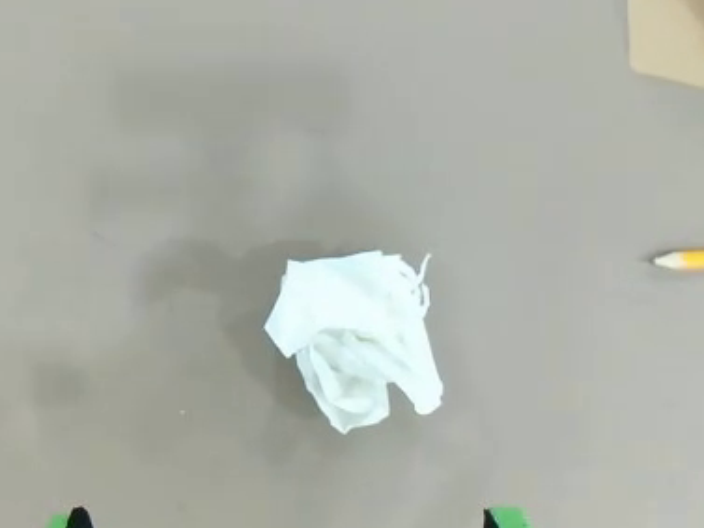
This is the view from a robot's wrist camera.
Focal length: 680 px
Is the distance from the camera to the crumpled paper @ <355, 338> smaller than the distance from the camera to the spot at pixel <492, 118>? (Y/N)
=> Y
If I'm looking through this camera, how far away is the spot at pixel <647, 219>? Report lengths in centimeters.
=> 27.0 centimetres
What's the range from the camera to the table @ <77, 97>? Report lengths in centimeters.
=> 22.0 centimetres
distance from camera to the spot at pixel <594, 187>? Report lengths in centimeters.
=> 26.3 centimetres
